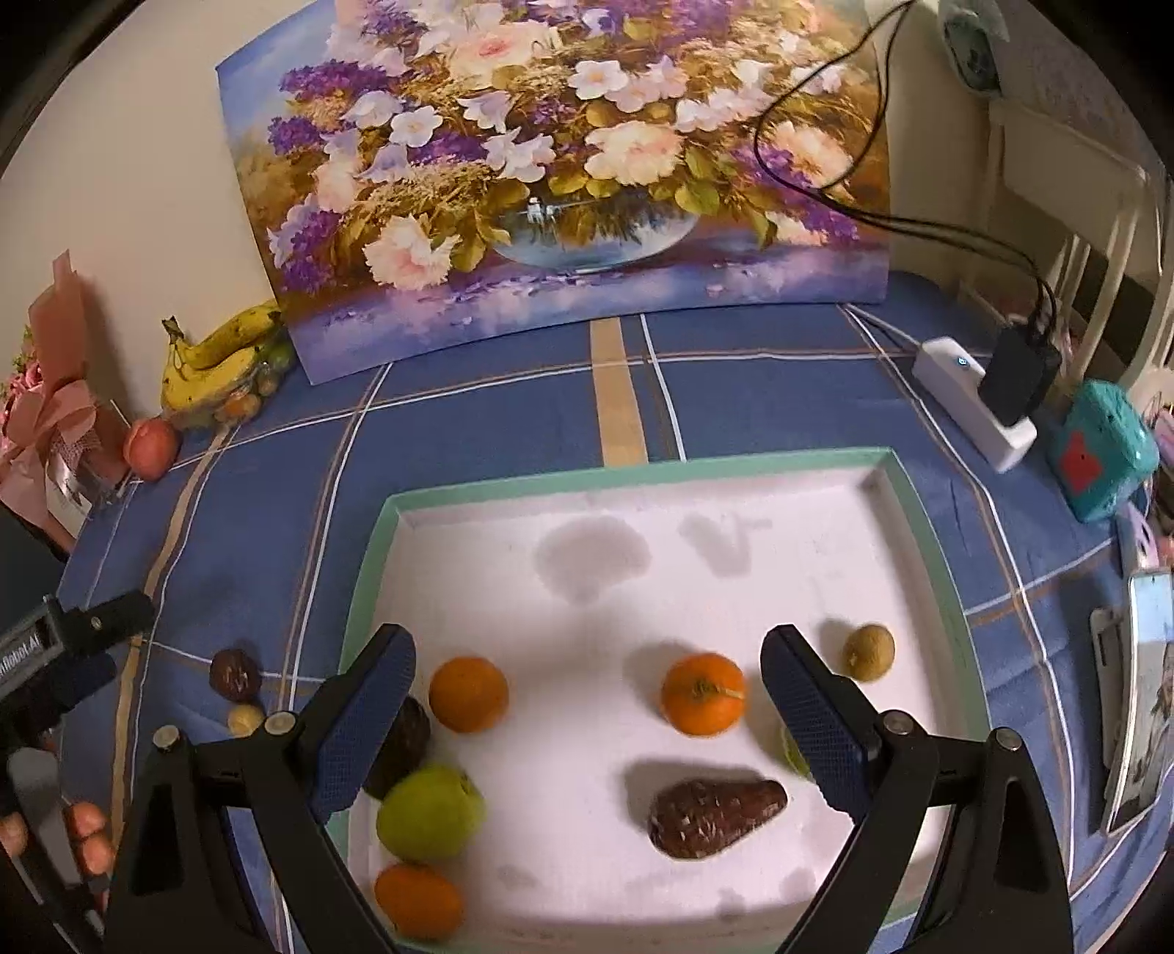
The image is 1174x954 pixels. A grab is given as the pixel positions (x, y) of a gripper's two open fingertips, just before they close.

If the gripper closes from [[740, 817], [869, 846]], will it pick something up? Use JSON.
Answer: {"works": false, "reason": "finger_hits_object"}

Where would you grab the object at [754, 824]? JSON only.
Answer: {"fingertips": [[714, 878], [718, 754]]}

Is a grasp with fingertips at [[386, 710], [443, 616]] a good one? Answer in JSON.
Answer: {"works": false, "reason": "misses"}

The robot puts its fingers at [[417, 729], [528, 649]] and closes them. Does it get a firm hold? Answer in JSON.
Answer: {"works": true}

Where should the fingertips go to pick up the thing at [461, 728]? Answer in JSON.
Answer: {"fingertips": [[449, 753], [507, 649]]}

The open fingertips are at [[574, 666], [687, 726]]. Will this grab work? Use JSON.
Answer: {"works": false, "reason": "finger_hits_object"}

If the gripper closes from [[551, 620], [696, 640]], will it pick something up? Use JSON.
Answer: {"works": false, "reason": "misses"}

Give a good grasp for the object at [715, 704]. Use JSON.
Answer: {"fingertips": [[643, 674], [758, 728]]}

